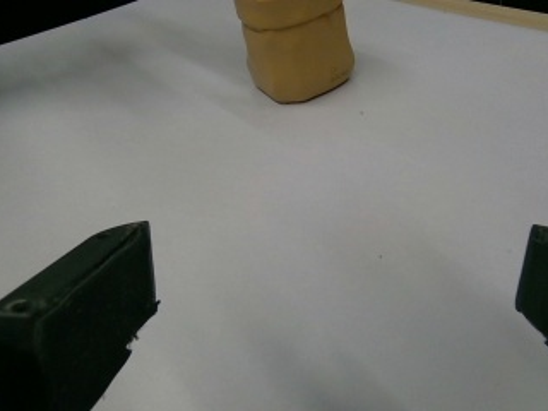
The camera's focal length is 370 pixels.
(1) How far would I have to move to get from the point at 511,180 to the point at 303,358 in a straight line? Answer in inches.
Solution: About 5.9 in, straight-line.
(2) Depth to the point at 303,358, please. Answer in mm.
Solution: Estimated at 151 mm.
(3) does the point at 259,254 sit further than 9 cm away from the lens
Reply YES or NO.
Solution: YES.
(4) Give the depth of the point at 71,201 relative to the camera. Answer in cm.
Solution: Close to 24.9 cm.
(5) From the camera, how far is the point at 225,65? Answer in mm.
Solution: Maybe 356 mm.
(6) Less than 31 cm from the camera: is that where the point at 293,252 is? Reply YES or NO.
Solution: YES.
